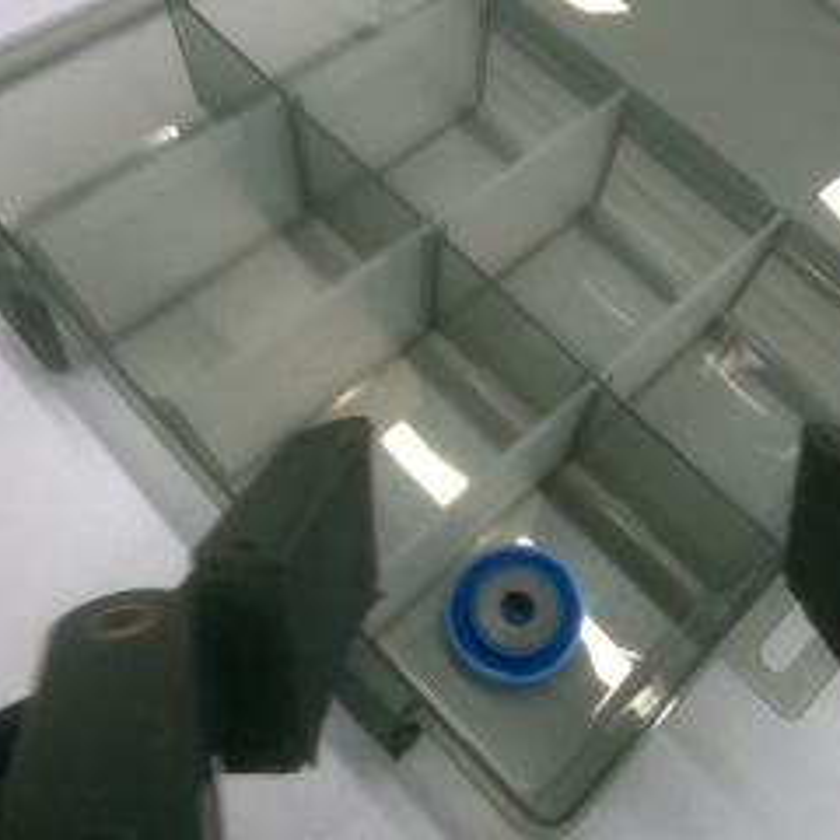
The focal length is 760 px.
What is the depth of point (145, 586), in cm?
16.1
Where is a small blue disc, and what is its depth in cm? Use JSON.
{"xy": [512, 617], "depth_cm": 16.2}
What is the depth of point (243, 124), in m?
0.163
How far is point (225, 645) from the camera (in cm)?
6.7
